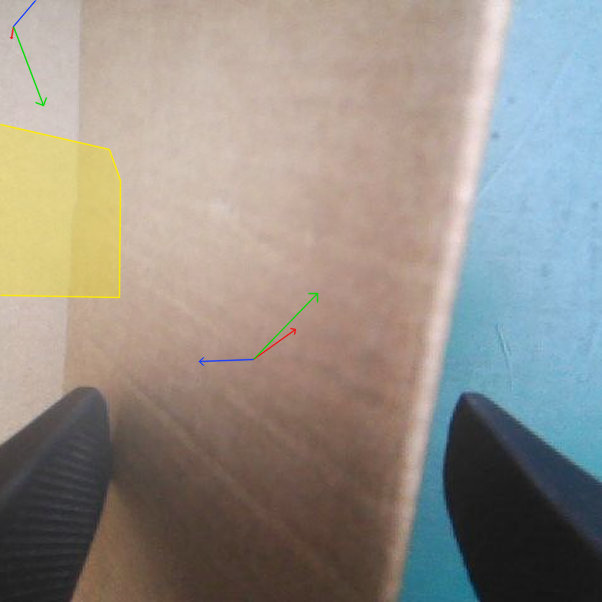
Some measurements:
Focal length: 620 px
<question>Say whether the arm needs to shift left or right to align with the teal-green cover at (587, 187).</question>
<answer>right</answer>
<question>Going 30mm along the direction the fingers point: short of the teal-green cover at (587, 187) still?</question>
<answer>yes</answer>
